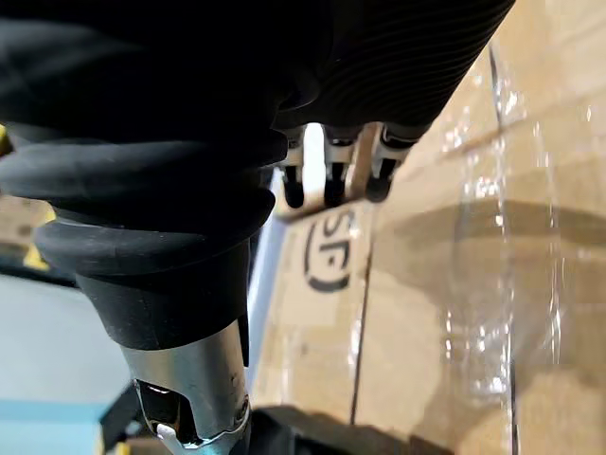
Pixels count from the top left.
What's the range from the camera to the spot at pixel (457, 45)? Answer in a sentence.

The spot at pixel (457, 45) sits 6.8 centimeters from the camera.

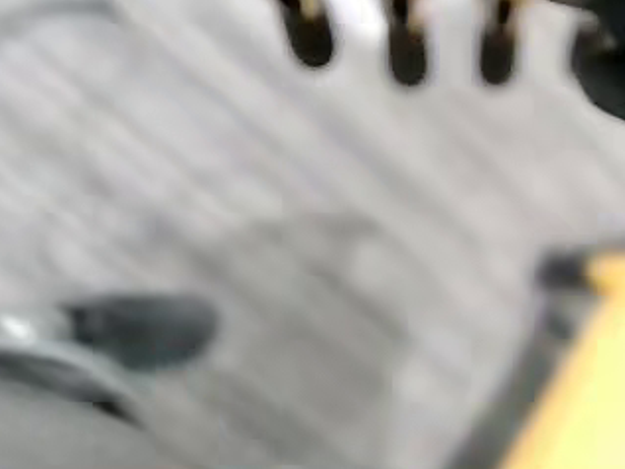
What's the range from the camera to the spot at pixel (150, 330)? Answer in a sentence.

The spot at pixel (150, 330) sits 56.7 centimeters from the camera.

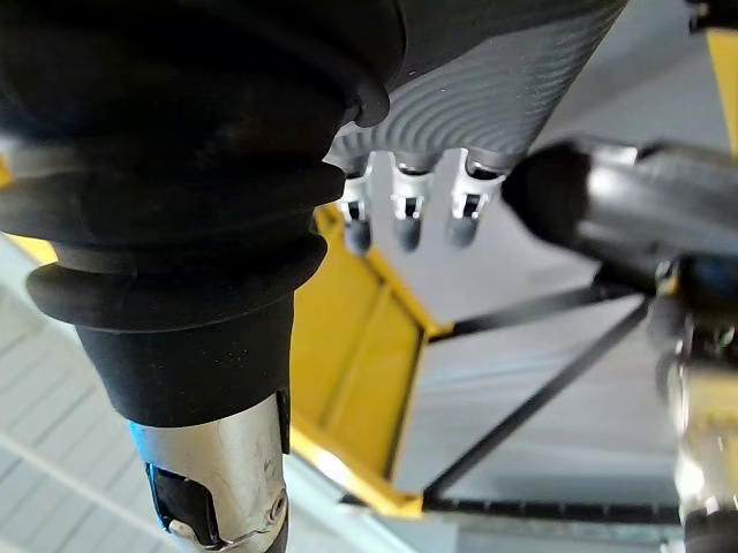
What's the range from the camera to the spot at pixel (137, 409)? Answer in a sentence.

The spot at pixel (137, 409) sits 6.9 centimeters from the camera.

